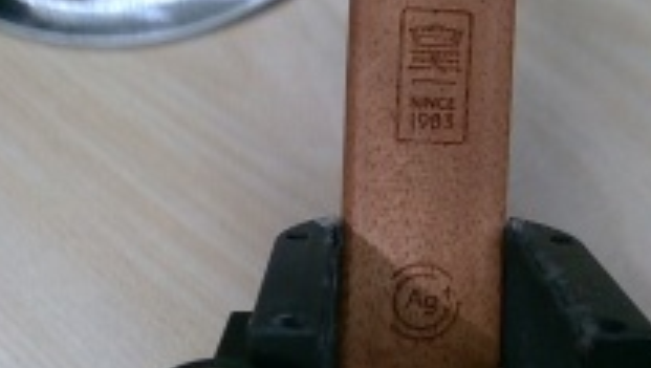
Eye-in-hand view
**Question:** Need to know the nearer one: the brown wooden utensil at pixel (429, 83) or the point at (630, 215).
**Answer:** The brown wooden utensil at pixel (429, 83).

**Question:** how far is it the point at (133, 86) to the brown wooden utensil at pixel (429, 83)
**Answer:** Roughly 8.9 cm.

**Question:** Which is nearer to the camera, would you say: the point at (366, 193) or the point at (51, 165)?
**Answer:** The point at (366, 193).

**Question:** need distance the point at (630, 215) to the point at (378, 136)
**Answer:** Roughly 7.6 cm.

